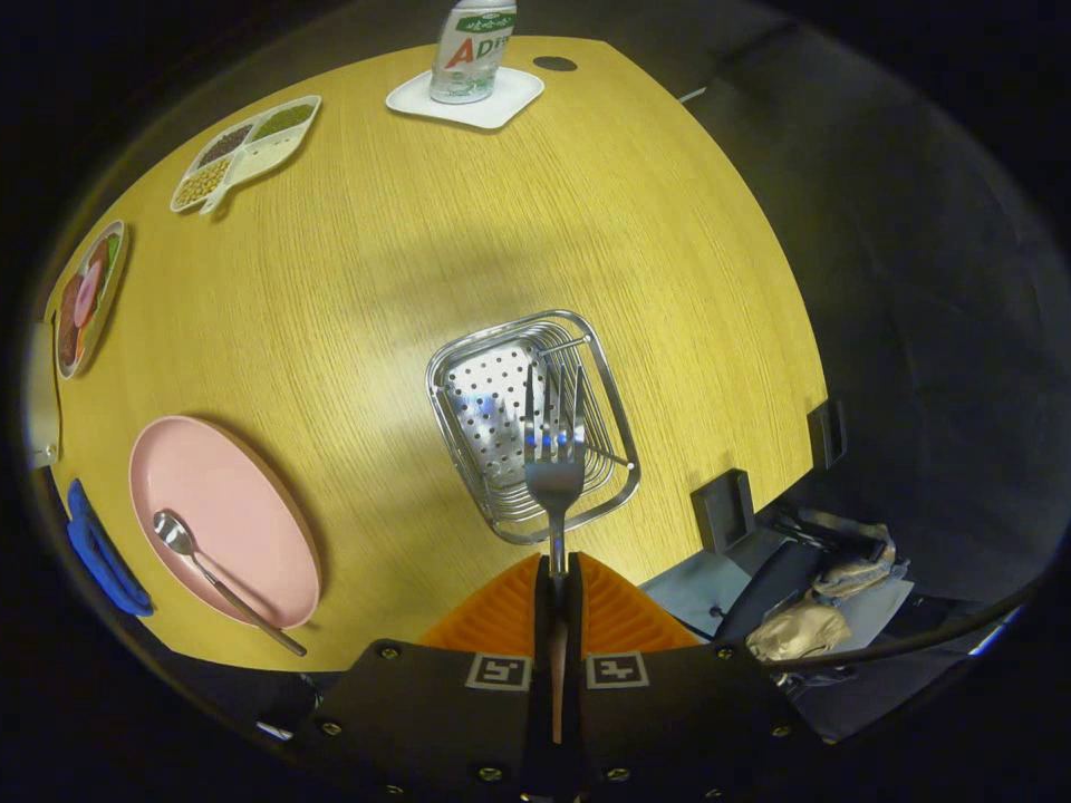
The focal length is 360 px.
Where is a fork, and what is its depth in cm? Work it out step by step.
Location: (542, 466)
Opposite edges: (524, 472), (584, 472)
Apparent span = 584 − 524 = 60 px
Physical span ≈ 2.4 cm
Depth = focal length × physical span / apparent span = 360 × 2.4 / 60 = 14.4 cm
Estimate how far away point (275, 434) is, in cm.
19.5
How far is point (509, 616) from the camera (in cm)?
9.0
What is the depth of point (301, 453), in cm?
20.3
